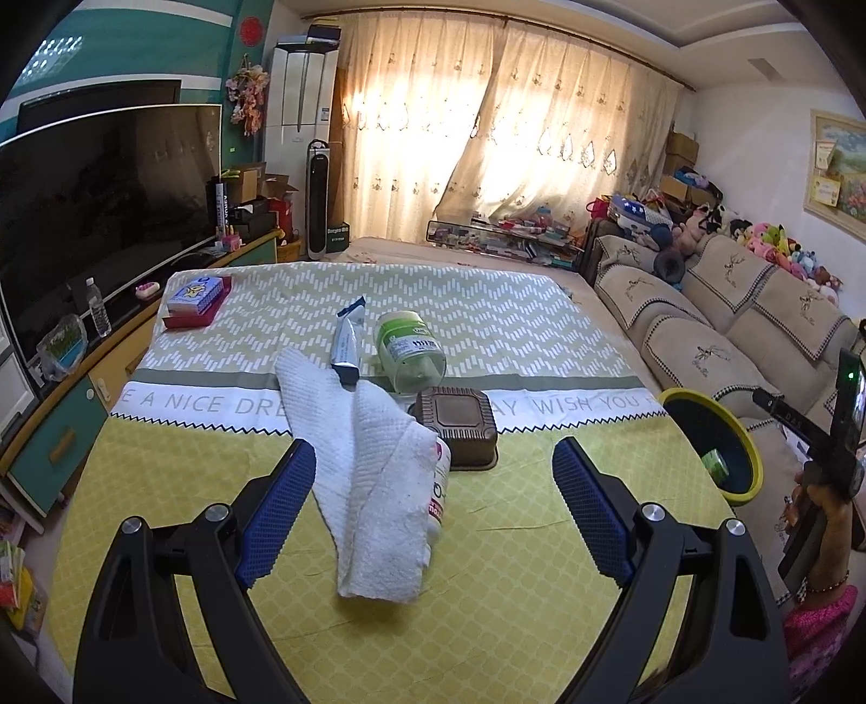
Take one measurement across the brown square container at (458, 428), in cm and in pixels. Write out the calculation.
Real span ≈ 6.5 cm
Edges: (453, 387), (453, 470)
Span in the image = 470 − 387 = 83 px
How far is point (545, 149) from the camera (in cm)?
224.9
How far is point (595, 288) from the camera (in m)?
2.109
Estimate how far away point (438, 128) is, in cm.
224.3
